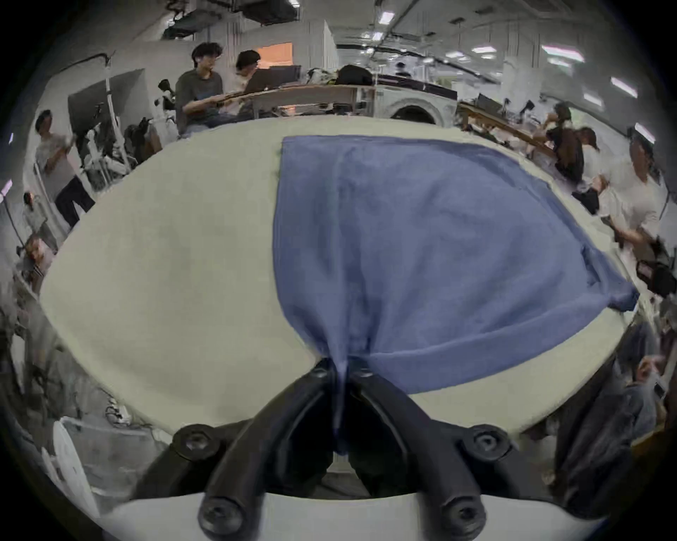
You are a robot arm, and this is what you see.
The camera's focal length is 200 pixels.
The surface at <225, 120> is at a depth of 110.3 centimetres.
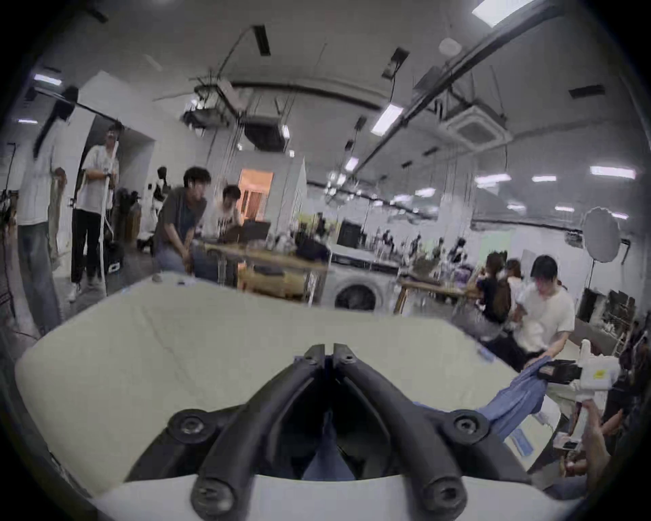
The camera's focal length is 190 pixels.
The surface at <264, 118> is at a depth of 395.0 centimetres.
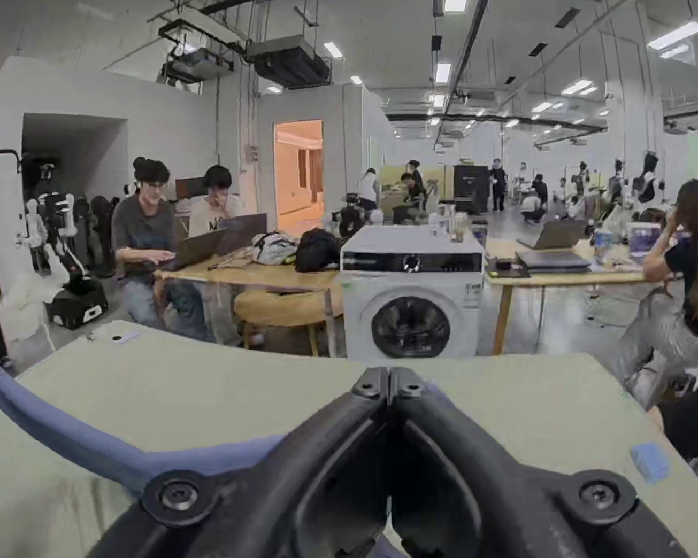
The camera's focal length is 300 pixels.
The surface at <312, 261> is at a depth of 133.9 centimetres.
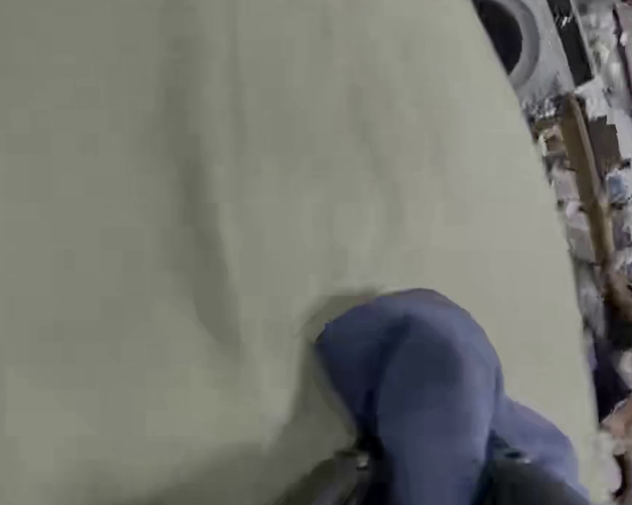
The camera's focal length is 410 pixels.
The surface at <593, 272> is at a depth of 162.7 centimetres.
